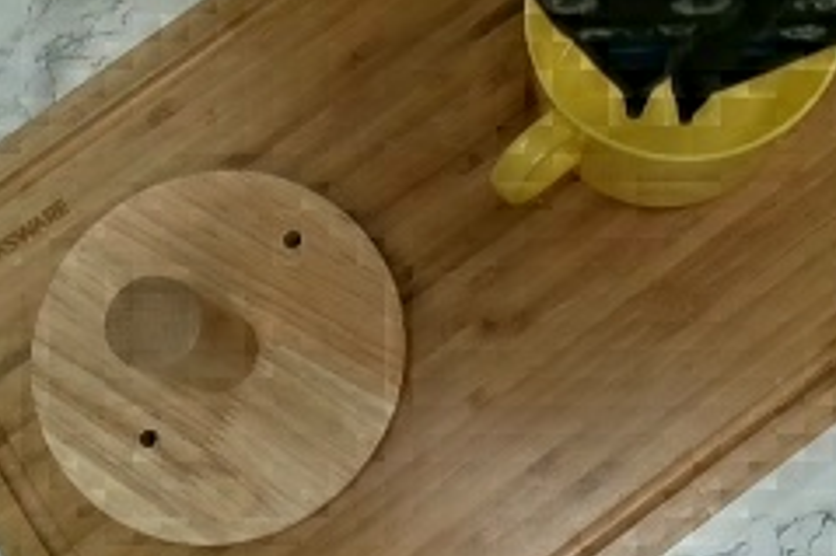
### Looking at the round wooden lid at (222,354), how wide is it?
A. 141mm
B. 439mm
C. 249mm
A. 141mm

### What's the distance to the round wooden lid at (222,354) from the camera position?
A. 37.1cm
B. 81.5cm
A. 37.1cm

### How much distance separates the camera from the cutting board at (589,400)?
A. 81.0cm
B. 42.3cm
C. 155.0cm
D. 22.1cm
B. 42.3cm

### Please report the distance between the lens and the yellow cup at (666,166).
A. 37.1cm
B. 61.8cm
A. 37.1cm

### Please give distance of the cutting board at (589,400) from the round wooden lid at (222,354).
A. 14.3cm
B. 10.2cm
A. 14.3cm

